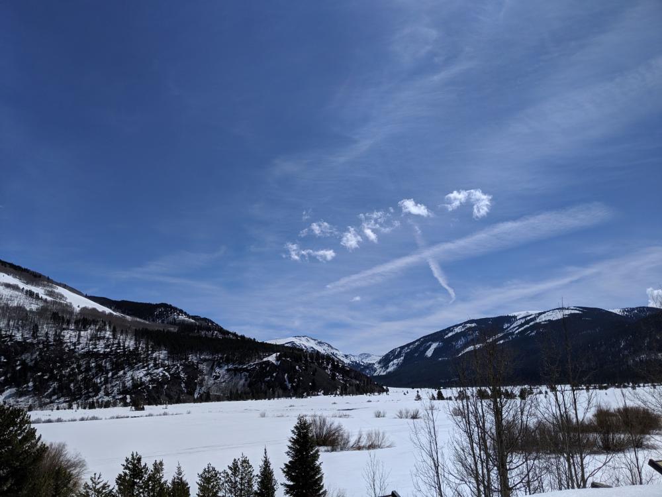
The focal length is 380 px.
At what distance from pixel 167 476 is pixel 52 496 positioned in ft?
31.2

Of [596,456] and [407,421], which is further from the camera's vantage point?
[407,421]

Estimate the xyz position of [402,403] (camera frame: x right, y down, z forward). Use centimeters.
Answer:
(1075, 2324, 5625)

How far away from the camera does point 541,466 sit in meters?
18.4

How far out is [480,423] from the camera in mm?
15281

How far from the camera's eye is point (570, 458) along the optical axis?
15289 mm

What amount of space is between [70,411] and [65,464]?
57.3m

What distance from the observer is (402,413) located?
4503 centimetres

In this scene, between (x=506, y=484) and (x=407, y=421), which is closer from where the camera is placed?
(x=506, y=484)

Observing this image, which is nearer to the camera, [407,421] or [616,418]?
[616,418]

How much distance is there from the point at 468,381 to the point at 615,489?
30.2ft

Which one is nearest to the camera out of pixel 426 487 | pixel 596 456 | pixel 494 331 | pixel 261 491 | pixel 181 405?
pixel 494 331

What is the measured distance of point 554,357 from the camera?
1510 centimetres

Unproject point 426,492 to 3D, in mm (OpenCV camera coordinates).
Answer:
(4972, 12644, 19531)

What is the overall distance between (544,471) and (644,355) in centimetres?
954

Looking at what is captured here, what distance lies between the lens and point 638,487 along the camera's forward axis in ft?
16.7

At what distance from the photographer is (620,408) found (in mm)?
26859

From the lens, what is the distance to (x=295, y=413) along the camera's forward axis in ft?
171

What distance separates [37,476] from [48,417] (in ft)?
187

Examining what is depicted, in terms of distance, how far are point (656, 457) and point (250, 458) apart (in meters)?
24.8

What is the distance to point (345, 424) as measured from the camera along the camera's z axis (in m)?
37.8

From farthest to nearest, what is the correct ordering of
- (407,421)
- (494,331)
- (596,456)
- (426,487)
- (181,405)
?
(181,405)
(407,421)
(596,456)
(426,487)
(494,331)

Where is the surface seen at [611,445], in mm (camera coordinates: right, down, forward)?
(18697, 13134, 25062)
